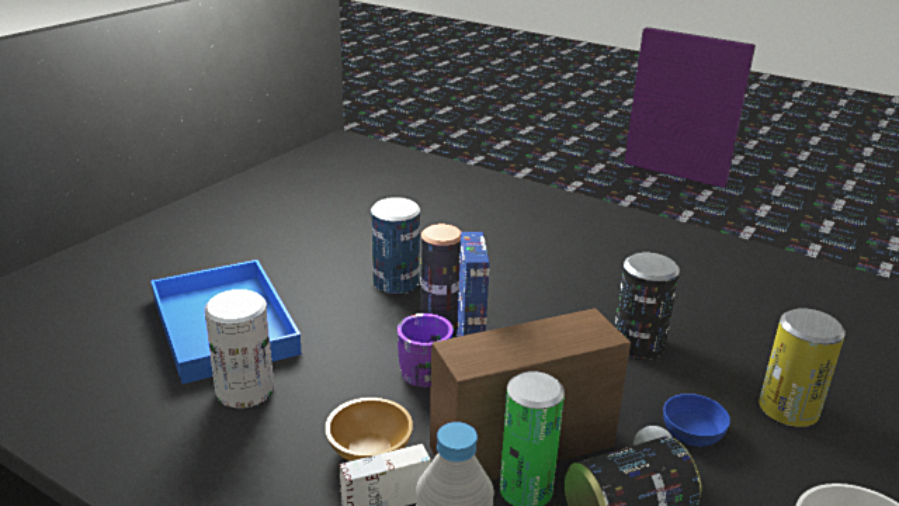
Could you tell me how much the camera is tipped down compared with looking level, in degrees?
Roughly 29°.

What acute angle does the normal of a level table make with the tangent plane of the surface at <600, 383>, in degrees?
Roughly 0°.

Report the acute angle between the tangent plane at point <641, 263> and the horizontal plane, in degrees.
Roughly 1°.

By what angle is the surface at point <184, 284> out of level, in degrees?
Roughly 88°.

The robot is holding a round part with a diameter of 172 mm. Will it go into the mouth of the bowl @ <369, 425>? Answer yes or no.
No.

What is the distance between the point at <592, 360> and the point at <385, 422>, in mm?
Roughly 238 mm.

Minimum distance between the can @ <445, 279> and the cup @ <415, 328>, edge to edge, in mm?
Roughly 54 mm.

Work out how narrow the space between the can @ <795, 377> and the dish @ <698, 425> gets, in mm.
Roughly 57 mm.

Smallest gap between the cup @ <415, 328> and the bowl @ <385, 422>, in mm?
Roughly 71 mm.

